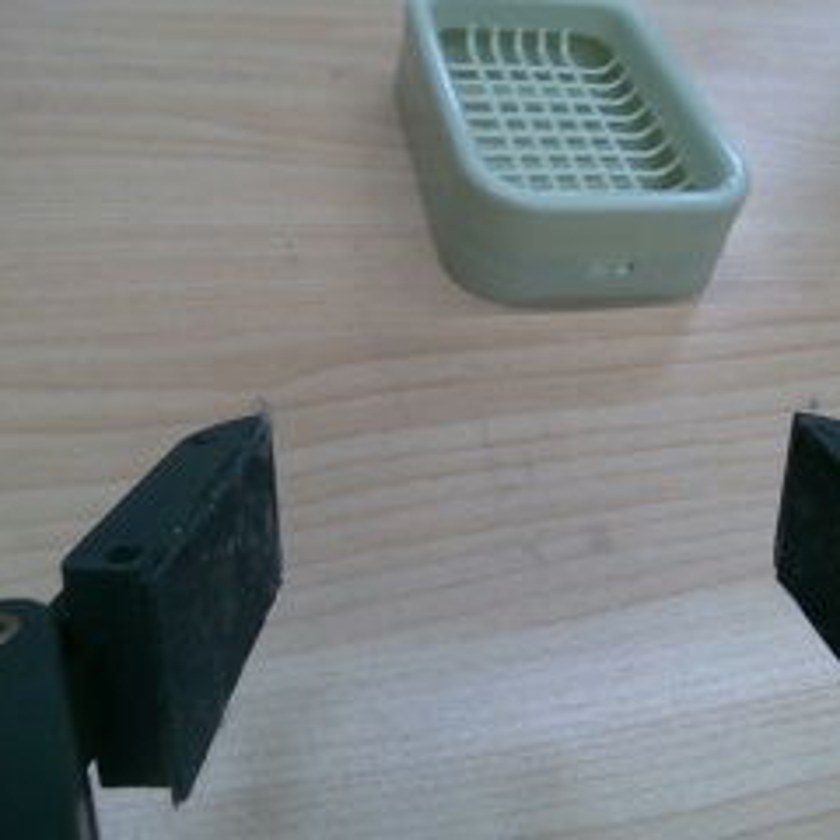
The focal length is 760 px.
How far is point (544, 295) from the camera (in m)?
0.21
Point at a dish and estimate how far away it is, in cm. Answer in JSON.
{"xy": [575, 145], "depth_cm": 24.2}
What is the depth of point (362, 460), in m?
0.18
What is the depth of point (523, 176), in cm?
22.3
